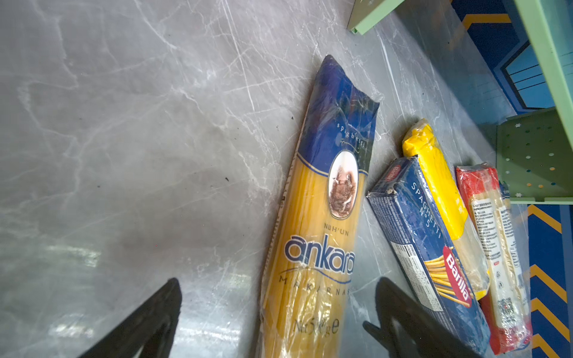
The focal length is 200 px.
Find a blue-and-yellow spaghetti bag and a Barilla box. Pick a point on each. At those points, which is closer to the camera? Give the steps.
Blue-and-yellow spaghetti bag: at (309, 267), depth ≈ 14.5 cm
Barilla box: at (400, 199), depth ≈ 20.3 cm
Compare the depths: 14.5 < 20.3
Closer to the camera: blue-and-yellow spaghetti bag
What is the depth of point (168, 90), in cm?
13.6
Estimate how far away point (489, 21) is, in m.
0.437
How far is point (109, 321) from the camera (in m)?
0.113
